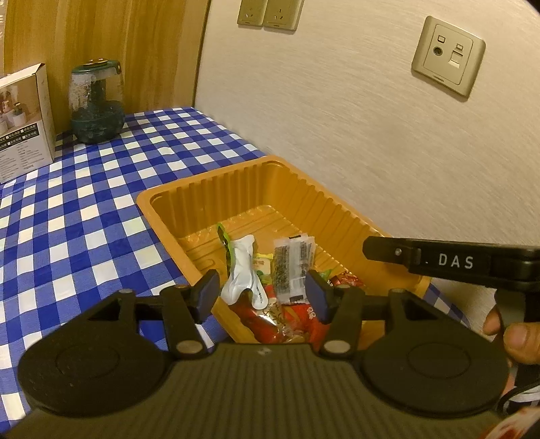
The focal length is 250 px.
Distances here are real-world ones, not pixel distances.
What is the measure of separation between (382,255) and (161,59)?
25.08 inches

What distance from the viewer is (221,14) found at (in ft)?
1.523

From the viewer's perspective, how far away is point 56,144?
1.315ft

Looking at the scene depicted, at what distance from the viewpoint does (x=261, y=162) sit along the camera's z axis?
348mm

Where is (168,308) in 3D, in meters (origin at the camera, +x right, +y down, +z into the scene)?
(-0.033, 0.034, 0.080)

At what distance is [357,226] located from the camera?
11.59 inches

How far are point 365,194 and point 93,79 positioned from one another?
0.524m

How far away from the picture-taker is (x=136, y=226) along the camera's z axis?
300mm

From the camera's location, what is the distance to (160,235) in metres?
0.213

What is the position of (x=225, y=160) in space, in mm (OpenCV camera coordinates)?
(-70, -99, 460)

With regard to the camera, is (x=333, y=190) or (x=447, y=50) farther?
(x=333, y=190)

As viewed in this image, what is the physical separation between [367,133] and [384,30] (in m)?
0.162

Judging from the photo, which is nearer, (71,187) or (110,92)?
(71,187)

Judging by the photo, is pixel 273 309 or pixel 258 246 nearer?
pixel 273 309

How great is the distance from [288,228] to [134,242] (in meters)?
0.207

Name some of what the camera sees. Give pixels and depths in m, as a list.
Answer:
- rough-textured wall [337, 135]: 0.376 m

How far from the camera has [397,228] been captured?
0.344 meters

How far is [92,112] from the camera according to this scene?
37.2cm
